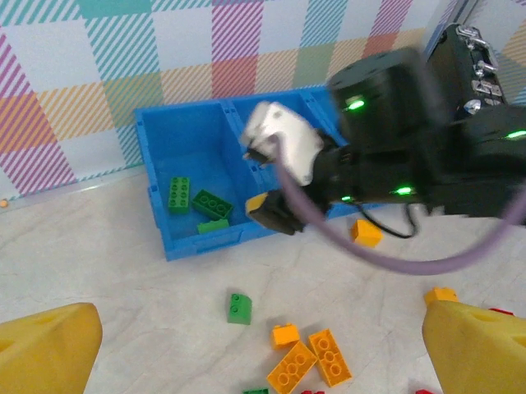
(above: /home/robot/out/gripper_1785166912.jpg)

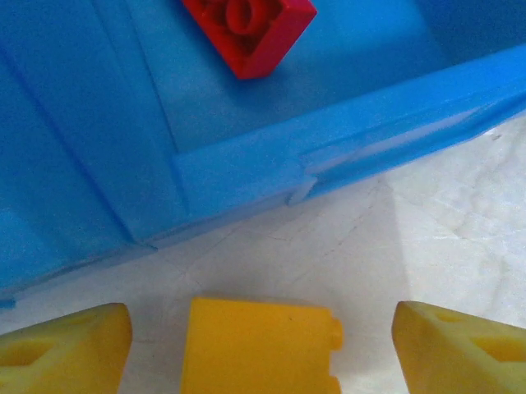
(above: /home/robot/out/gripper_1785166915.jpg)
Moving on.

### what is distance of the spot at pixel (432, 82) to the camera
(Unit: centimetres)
7.9

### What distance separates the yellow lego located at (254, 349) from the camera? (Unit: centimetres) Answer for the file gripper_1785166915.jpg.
8.4

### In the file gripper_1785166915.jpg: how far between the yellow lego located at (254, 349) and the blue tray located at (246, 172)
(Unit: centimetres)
4.7

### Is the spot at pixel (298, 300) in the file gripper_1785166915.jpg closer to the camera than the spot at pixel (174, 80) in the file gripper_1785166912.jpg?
Yep.

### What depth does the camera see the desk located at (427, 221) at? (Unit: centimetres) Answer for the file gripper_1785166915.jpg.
12.9

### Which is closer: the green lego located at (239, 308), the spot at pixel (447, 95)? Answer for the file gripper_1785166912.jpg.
green lego located at (239, 308)

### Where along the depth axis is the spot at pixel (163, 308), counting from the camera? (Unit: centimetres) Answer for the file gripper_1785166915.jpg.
11.3

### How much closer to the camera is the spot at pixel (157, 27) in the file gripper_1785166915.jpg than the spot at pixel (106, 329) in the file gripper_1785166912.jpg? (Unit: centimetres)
28.5

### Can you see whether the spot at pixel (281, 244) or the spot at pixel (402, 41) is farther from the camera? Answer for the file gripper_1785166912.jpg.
spot at pixel (402, 41)

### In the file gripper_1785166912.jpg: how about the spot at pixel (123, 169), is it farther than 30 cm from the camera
Yep.

